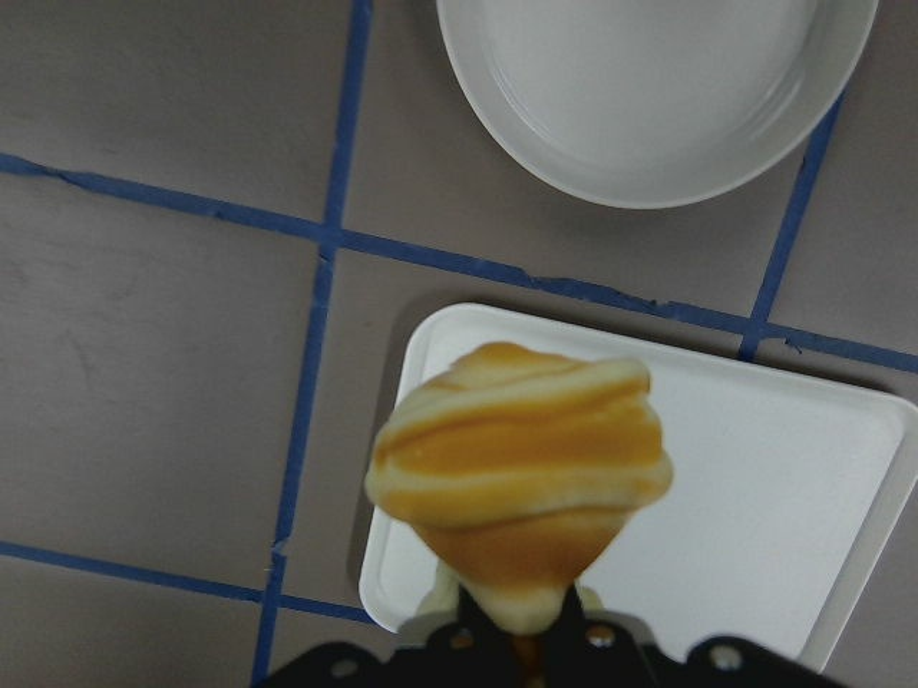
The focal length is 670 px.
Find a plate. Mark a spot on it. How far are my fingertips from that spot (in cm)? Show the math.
Where the fingertips would meet: at (510, 584), depth ≈ 16.0 cm
Plate: at (633, 103), depth ≈ 34.6 cm
Ahead = object depth − fingertip depth = 34.6 − 16.0 = 18.6 cm
Right of the fingertips ≈ 7.7 cm
Down from the fingertips ≈ -18.3 cm
Total distance = √(ahead² + right² + down²) = √(18.6² + 7.7² + (-18.3)²) = 27.2 cm
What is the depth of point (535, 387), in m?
0.132
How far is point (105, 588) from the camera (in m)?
0.437
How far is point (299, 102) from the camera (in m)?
0.347
